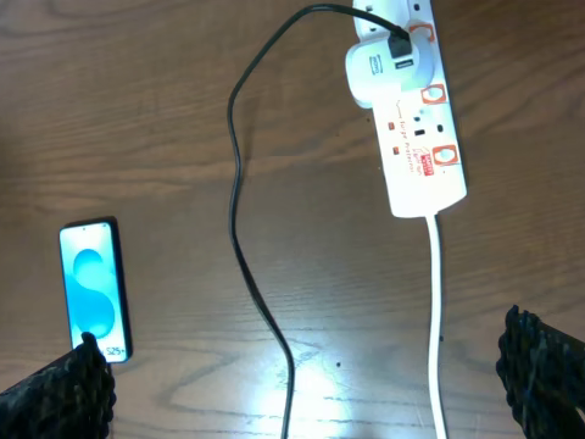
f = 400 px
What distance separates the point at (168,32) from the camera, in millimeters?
426

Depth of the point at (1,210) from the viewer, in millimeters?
483

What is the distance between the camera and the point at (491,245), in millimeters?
351

